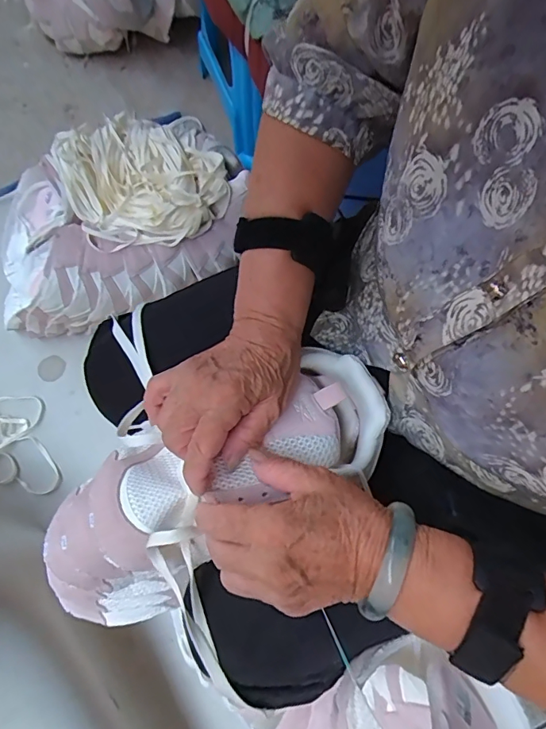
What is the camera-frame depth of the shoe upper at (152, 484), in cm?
34.2
